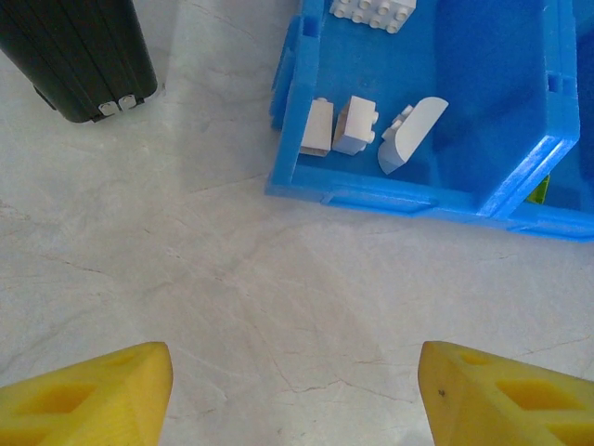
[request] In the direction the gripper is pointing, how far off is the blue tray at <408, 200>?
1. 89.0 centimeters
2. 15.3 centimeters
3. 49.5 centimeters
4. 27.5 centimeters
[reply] 2. 15.3 centimeters
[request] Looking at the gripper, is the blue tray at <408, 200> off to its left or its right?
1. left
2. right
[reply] 2. right
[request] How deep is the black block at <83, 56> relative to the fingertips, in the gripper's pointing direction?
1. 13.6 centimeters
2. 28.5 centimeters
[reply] 1. 13.6 centimeters
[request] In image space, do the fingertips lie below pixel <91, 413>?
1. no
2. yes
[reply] 1. no
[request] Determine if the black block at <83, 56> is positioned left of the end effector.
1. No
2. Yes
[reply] 2. Yes
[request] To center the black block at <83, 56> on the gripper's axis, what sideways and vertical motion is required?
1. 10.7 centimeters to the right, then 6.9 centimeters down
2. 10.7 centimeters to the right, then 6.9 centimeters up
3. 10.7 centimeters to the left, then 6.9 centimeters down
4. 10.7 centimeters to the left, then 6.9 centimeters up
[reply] 4. 10.7 centimeters to the left, then 6.9 centimeters up
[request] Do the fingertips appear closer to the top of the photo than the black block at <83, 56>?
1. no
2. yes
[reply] 1. no
